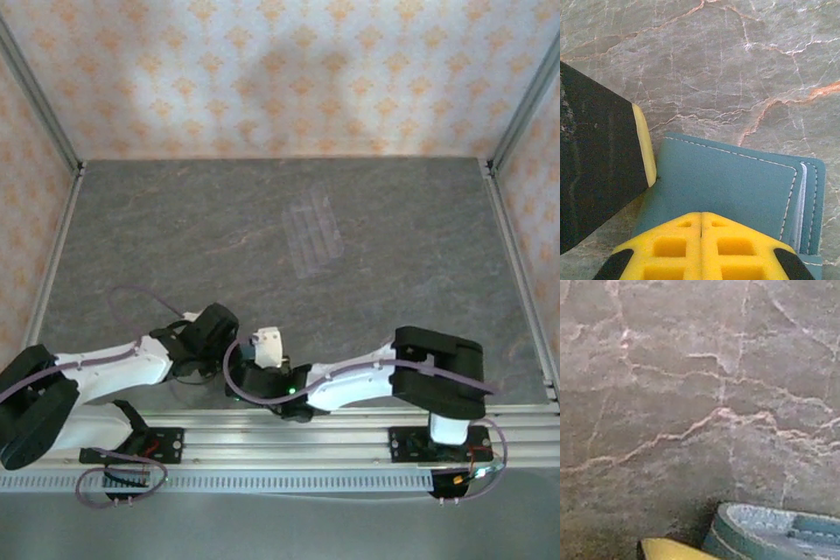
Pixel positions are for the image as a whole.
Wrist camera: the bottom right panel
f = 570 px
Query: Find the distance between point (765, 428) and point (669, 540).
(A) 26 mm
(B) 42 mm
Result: (A)
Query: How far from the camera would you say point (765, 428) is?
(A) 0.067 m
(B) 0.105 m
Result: (B)
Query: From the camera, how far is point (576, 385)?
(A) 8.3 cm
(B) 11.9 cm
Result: (A)
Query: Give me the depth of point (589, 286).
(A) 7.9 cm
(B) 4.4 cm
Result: (A)
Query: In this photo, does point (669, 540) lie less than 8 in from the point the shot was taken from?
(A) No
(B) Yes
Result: (B)
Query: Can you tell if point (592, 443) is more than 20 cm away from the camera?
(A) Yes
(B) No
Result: (B)
